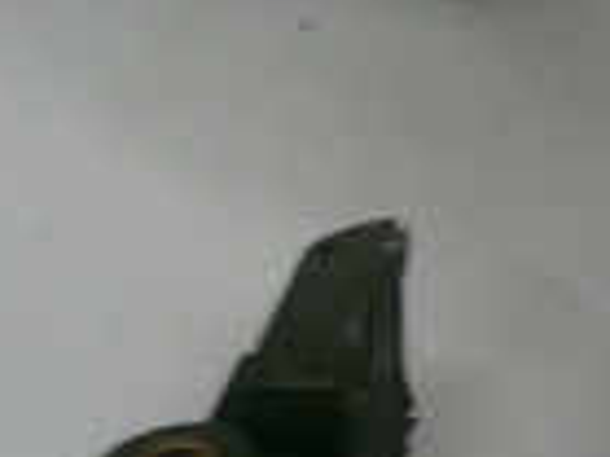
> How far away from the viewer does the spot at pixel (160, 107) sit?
Depth: 5.6 in.
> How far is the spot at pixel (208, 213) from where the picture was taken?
The camera is 5.2 in from the spot at pixel (208, 213).
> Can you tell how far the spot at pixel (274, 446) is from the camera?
Roughly 2.8 in.
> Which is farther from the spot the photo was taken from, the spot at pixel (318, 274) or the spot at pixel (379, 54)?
The spot at pixel (379, 54) is more distant.
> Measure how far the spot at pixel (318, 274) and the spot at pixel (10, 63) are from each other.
They're about 3.3 in apart.
